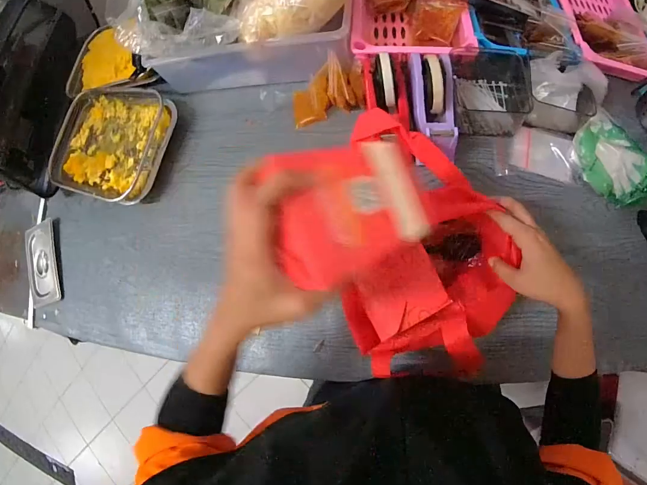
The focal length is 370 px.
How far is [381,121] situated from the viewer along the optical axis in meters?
0.447

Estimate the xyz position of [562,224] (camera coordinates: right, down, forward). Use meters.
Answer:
(0.343, -0.023, 0.450)

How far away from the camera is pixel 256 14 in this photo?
1.434ft

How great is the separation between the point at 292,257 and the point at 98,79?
708 mm

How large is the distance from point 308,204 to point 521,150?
0.415 m

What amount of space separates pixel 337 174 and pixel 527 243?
20.8 cm

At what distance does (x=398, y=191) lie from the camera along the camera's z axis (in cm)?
26.4

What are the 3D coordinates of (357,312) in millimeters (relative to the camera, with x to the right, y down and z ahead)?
(39, 79, 414)

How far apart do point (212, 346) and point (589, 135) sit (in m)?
0.605

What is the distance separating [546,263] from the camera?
11.96 inches

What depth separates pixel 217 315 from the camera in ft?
0.879

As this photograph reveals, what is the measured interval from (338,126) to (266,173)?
1.173 ft

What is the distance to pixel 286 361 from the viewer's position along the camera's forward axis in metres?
0.520

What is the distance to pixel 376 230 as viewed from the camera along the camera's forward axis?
0.250 m

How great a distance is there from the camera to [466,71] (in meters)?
0.531

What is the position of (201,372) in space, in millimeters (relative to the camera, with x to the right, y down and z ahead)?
(-103, 111, 288)

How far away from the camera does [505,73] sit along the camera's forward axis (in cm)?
51.8
